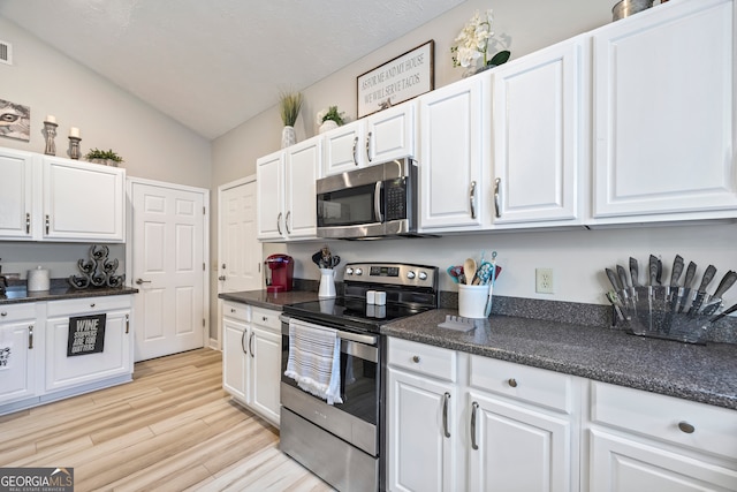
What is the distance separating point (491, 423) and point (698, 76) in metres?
1.40

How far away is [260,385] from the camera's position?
2248 millimetres

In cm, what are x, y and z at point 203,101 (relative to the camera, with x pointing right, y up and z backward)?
(-186, 162, -353)

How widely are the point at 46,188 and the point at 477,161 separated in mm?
3647

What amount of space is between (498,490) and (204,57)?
369 centimetres

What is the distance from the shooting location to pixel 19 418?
7.93ft

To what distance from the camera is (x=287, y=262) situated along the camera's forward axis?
2.78m

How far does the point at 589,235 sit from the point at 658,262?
27 centimetres

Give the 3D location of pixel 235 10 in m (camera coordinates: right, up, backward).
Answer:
(-0.98, 1.74, -2.31)

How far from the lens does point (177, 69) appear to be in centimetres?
310

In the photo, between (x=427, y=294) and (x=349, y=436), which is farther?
(x=427, y=294)

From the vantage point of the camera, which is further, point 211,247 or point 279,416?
point 211,247

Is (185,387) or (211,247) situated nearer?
(185,387)

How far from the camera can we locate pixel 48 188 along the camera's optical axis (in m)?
2.82

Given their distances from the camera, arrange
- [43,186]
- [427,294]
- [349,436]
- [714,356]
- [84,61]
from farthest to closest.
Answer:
[84,61]
[43,186]
[427,294]
[349,436]
[714,356]

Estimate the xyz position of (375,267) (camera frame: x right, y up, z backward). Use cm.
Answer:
(5, -15, -221)

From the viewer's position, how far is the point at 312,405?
1.80 m

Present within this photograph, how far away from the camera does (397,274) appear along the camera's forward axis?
207 cm

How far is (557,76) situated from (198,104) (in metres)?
3.68

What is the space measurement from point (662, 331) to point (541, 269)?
52 cm

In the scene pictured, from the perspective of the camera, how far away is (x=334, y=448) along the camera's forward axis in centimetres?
169

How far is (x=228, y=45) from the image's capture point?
8.70 ft

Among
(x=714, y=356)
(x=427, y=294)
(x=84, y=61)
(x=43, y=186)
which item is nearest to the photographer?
(x=714, y=356)
